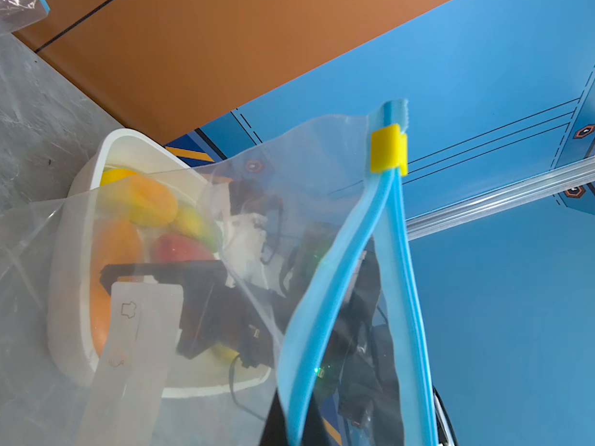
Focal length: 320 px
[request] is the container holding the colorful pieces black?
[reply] no, it's white.
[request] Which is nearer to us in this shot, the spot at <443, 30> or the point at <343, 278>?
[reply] The point at <343, 278>
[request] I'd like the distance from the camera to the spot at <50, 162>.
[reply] About 36.1 cm
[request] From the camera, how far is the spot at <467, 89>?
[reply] About 56.8 cm
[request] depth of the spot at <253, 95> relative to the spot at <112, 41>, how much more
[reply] About 10.0 cm
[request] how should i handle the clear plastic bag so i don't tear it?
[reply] hold it gently by the thicker blue strip at its opening rather than pulling on the thin plastic.
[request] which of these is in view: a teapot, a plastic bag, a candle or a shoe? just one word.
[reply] bag
